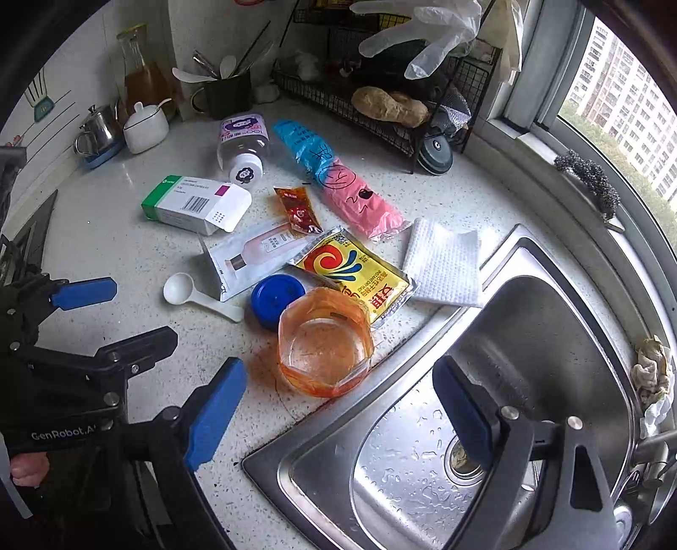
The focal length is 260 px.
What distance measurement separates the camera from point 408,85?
250 millimetres

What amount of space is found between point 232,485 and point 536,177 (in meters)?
0.503

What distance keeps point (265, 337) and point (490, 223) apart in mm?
288

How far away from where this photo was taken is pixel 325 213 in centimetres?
26.2

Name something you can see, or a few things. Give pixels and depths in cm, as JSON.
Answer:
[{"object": "sink", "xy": [529, 271], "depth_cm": 26.1}, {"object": "orange cup", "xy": [325, 342], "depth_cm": 19.2}]

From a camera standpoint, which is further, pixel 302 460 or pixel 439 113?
pixel 439 113

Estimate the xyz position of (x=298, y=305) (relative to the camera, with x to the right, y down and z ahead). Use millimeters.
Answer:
(-24, 10, 150)

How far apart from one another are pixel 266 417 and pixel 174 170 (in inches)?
13.78

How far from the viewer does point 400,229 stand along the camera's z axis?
247 millimetres

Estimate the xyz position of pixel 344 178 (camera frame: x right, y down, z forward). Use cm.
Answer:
(0.4, -12.1, 26.9)

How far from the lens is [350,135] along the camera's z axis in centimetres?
34.7

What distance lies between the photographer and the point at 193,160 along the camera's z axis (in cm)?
30.4

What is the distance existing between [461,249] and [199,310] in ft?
0.821

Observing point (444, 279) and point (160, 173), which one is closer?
point (444, 279)

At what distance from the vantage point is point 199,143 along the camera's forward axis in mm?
328

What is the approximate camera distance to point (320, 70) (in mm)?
336

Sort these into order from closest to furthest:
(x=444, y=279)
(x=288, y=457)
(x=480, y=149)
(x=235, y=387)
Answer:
(x=235, y=387) < (x=288, y=457) < (x=444, y=279) < (x=480, y=149)

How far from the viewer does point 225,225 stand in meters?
0.230
